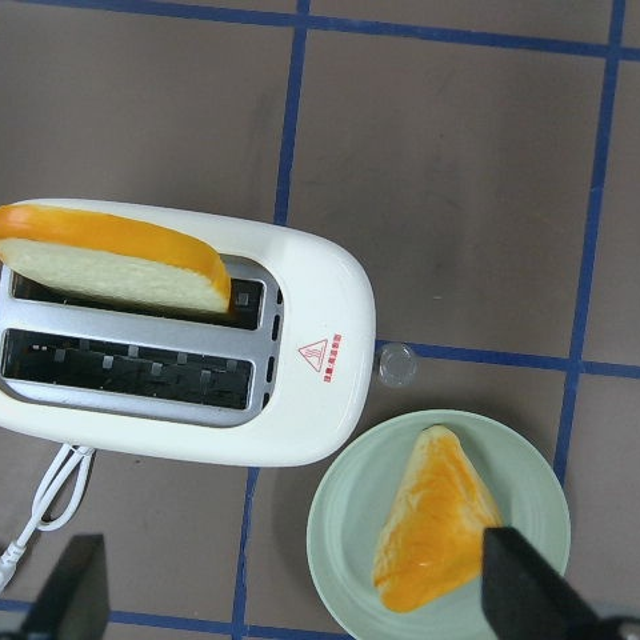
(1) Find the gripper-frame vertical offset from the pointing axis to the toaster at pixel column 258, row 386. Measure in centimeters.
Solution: up: 0.9 cm
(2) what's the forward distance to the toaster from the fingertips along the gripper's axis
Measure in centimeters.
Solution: 16.2 cm
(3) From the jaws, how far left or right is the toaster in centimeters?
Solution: left: 0.6 cm
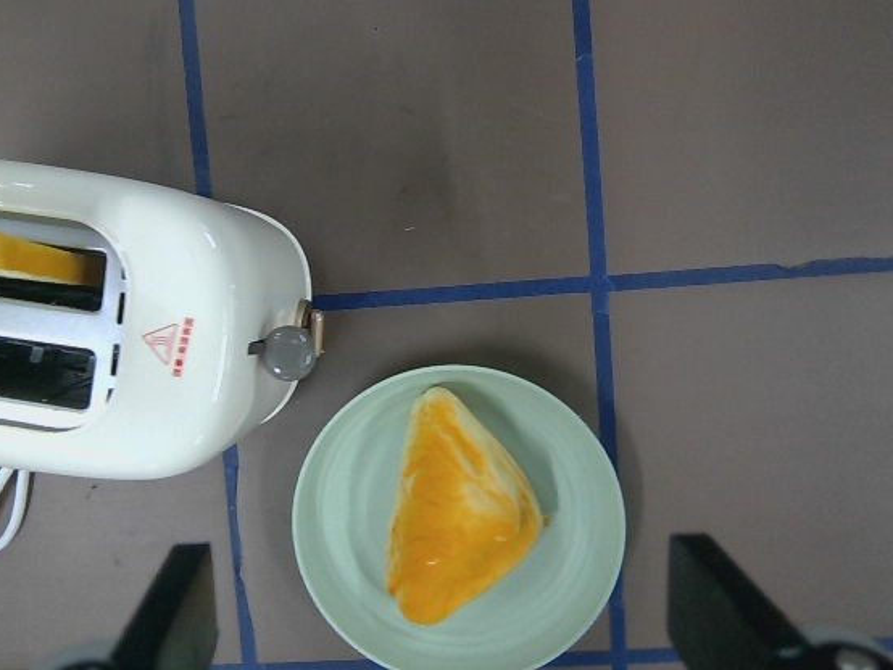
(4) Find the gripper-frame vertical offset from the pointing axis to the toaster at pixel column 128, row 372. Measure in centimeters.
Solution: up: 0.8 cm
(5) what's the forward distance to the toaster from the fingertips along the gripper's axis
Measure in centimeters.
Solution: 15.2 cm
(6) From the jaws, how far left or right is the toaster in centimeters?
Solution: left: 11.8 cm
